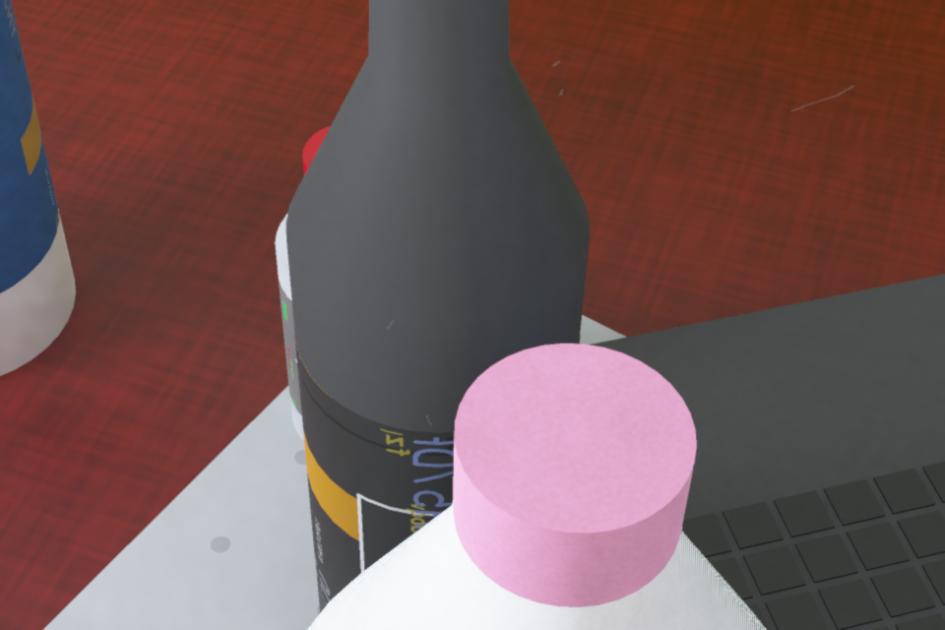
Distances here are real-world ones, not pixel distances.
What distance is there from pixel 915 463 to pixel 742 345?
0.257 ft

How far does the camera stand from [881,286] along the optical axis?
0.64 metres

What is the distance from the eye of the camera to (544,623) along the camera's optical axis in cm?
20.5

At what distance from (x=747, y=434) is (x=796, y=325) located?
5.9cm

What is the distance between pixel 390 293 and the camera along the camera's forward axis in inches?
14.88

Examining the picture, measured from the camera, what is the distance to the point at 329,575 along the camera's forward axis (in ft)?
1.58

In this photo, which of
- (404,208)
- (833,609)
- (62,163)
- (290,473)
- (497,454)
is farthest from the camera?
(62,163)

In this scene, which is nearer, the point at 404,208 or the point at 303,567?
the point at 404,208

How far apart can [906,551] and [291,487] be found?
0.21 metres

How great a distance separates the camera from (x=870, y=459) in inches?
22.81

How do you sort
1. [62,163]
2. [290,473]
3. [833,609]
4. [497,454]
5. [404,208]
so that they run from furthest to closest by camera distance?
[62,163] → [290,473] → [833,609] → [404,208] → [497,454]

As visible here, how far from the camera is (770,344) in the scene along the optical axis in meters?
0.62

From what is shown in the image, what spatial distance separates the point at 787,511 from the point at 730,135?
214mm

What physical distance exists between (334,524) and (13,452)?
0.18m

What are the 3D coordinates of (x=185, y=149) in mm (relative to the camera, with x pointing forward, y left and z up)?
(704, 124, 72)

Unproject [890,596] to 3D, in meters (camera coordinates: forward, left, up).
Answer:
(0.539, -0.138, -0.093)

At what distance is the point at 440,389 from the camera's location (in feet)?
1.29

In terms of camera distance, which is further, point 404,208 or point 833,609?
point 833,609

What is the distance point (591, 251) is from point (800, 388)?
0.11 metres

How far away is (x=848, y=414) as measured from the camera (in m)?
0.59

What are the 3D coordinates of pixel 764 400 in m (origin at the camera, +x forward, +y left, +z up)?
(0.597, -0.107, -0.031)

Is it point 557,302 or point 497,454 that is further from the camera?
point 557,302

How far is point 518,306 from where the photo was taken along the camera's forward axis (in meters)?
0.38
